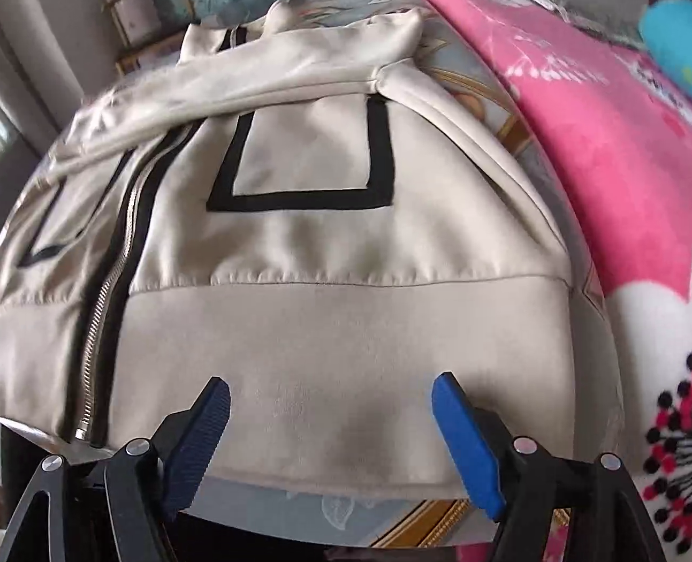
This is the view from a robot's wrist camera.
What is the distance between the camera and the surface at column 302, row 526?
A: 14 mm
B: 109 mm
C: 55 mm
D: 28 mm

B

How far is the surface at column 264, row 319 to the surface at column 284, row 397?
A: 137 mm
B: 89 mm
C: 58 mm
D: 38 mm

D

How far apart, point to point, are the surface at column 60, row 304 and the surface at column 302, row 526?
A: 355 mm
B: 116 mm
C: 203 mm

C

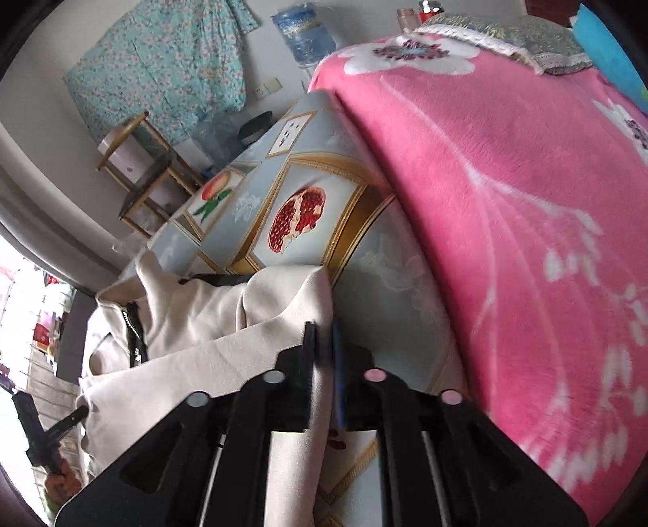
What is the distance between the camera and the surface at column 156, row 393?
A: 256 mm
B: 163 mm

B

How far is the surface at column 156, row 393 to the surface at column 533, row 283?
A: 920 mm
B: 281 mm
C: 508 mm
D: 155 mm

B

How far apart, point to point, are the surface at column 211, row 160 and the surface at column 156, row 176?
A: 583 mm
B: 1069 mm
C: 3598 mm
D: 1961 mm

A

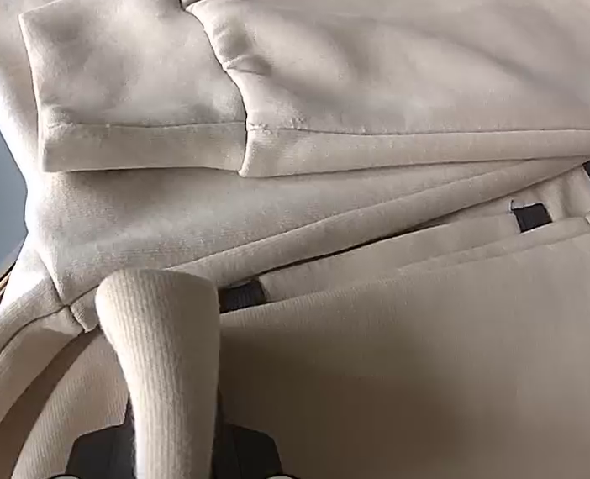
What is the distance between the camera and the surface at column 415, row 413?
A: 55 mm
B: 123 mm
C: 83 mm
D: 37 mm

B

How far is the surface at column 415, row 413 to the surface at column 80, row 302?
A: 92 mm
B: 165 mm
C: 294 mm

A

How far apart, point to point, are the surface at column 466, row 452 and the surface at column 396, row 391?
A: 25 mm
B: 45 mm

A

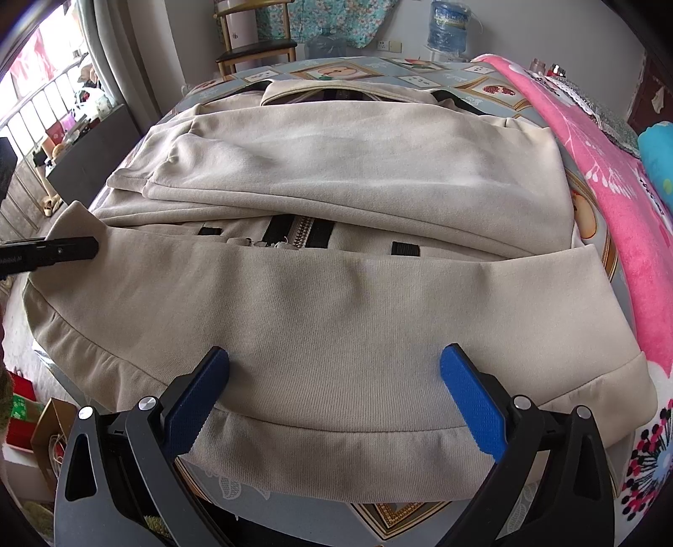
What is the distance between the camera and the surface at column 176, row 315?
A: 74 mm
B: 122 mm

B

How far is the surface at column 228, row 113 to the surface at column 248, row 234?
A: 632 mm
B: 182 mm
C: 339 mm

B

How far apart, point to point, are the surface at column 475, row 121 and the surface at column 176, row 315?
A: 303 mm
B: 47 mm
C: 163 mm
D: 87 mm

A

